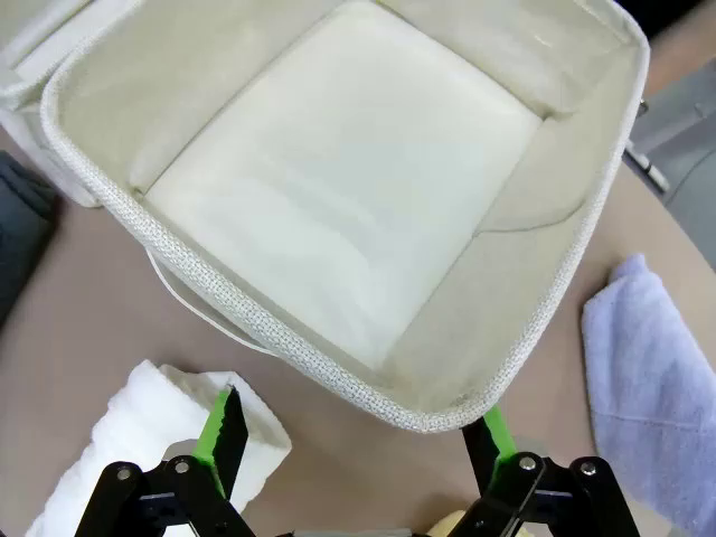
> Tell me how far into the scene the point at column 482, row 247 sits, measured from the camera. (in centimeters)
Maybe 24.7 cm.
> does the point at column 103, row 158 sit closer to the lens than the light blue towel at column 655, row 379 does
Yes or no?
yes
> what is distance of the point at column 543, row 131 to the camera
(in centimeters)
The point at column 543, row 131 sits about 29.4 cm away.
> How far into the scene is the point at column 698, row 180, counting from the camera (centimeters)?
It's roughly 129.3 cm from the lens.
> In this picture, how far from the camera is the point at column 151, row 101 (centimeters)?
Estimated at 19.2 cm.
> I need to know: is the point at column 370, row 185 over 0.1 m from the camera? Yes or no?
yes
